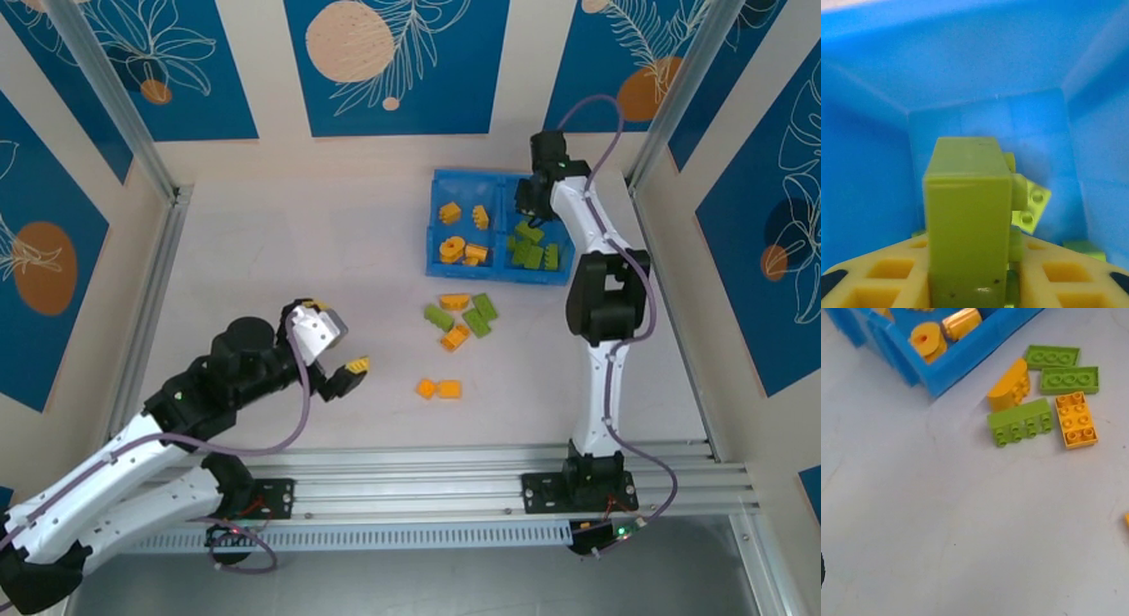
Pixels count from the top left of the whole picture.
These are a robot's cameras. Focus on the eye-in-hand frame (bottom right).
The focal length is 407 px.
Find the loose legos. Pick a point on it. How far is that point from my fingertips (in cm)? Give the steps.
Where the fingertips would meet: pixel (1016, 554), depth ≈ 9.4 cm
Loose legos: pixel (1046, 404), depth ≈ 40.9 cm
Forward = object depth − fingertip depth = 40.9 − 9.4 = 31.5 cm
Right of the fingertips ≈ 3.5 cm
Down from the fingertips ≈ -3.4 cm
Straight-line distance = √(forward² + right² + down²) = √(31.5² + 3.5² + (-3.4)²) = 31.9 cm
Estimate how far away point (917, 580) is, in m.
0.349
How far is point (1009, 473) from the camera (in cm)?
40.1
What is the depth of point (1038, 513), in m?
0.368
